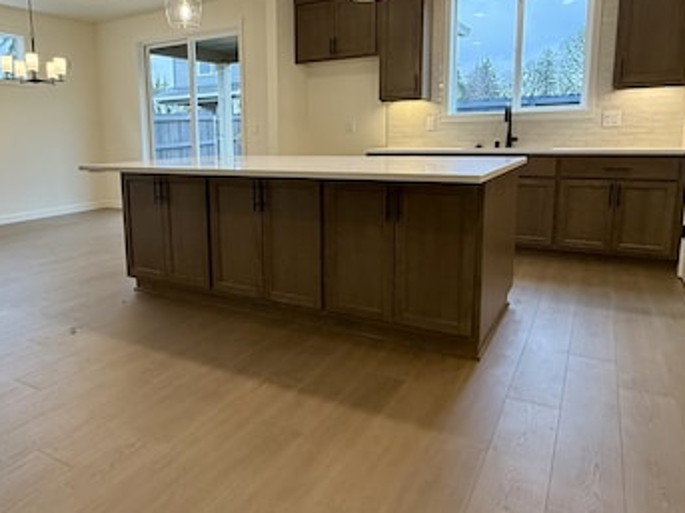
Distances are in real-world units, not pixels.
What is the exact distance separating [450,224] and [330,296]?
777 millimetres

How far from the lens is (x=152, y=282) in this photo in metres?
3.52

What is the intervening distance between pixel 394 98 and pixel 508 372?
3.42 m

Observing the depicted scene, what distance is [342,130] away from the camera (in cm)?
572

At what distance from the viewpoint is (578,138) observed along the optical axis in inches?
191

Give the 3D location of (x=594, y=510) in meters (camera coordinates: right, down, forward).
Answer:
(0.71, 0.72, 1.68)

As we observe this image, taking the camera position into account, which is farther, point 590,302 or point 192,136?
point 192,136

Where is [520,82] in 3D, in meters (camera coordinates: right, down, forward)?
(1.64, -1.68, 4.98)

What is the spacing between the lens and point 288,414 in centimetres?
210

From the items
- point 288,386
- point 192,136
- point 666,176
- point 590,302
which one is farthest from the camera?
point 192,136

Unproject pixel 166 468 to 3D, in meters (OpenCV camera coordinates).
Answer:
(-0.61, 0.70, 1.74)

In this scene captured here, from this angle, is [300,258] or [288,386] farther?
[300,258]

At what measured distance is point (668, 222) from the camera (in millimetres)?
4252

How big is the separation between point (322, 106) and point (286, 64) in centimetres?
65

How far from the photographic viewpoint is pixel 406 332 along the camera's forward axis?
2761 millimetres

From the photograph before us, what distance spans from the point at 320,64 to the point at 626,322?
13.2 ft

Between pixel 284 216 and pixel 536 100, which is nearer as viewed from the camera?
pixel 284 216

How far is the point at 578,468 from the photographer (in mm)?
1864

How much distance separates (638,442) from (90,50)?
7.80 meters

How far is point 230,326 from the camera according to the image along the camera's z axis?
2990 mm

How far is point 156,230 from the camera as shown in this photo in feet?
11.1

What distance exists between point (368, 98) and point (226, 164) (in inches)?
114

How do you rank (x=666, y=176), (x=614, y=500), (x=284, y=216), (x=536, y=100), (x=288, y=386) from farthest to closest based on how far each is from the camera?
1. (x=536, y=100)
2. (x=666, y=176)
3. (x=284, y=216)
4. (x=288, y=386)
5. (x=614, y=500)
